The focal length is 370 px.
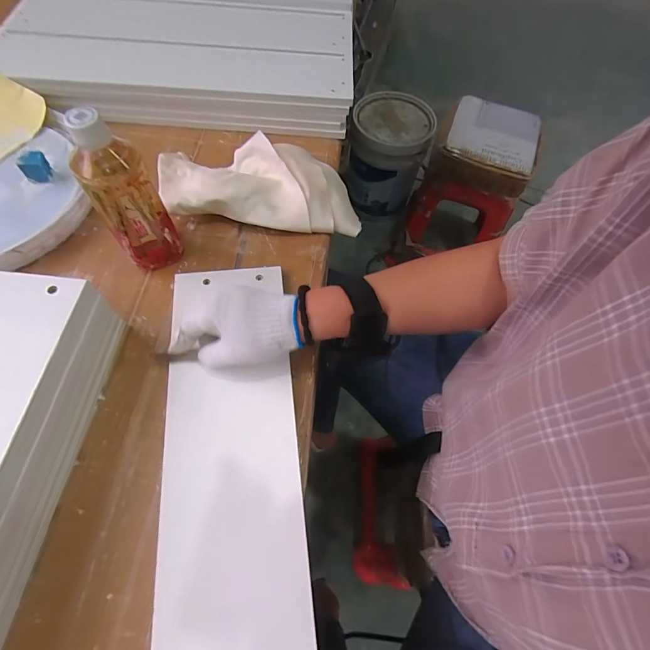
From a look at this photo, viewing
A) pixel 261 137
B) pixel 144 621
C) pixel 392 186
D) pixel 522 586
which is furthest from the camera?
pixel 392 186

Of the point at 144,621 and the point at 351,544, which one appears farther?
the point at 351,544

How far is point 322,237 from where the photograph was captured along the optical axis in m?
0.512

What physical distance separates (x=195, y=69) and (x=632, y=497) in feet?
2.717

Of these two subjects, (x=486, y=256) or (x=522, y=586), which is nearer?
(x=522, y=586)

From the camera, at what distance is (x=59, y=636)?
30.2 centimetres

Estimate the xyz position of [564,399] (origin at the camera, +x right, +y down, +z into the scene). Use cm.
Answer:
(13.7, 4.3, 21.1)

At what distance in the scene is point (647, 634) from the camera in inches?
6.54

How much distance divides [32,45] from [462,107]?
3.542 ft

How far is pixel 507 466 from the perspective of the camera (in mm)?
250

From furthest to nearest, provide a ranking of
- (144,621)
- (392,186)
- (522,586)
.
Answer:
(392,186), (144,621), (522,586)

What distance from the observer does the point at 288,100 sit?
22.27 inches

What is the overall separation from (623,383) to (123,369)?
0.435 meters

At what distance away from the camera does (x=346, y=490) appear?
111.4 centimetres

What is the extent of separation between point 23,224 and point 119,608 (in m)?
0.455

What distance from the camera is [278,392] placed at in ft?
1.296

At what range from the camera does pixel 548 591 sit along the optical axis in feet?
0.695

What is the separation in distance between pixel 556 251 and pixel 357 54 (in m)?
2.528

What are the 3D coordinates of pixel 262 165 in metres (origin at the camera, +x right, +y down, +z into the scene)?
(-0.089, -0.226, 0.527)

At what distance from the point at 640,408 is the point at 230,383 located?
333mm

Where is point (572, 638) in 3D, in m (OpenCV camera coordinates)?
(0.130, 0.165, 0.195)

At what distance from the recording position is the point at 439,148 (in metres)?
1.101

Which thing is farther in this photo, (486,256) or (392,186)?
(392,186)
